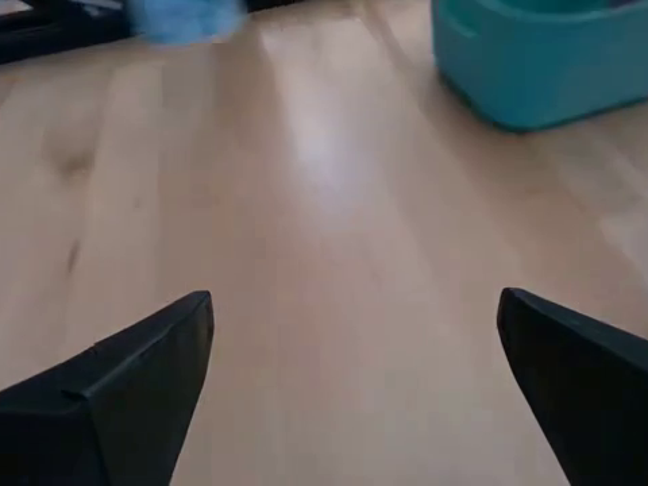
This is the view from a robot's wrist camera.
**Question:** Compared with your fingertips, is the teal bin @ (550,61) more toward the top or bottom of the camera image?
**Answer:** Top.

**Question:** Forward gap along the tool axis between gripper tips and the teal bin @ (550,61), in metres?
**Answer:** 0.160 metres.

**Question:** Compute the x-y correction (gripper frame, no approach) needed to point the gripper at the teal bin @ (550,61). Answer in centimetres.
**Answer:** 11.3 centimetres to the right, 6.5 centimetres up.

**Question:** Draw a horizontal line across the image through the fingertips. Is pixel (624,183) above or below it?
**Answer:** Above.

